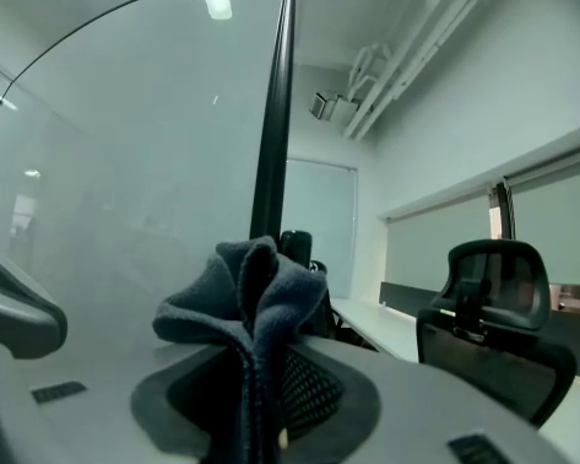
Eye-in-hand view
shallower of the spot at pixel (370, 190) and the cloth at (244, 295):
the cloth at (244, 295)
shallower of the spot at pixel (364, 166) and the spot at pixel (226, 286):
the spot at pixel (226, 286)
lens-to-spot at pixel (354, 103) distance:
7 ft
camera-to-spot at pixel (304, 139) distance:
8 ft
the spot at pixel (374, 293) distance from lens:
7 ft
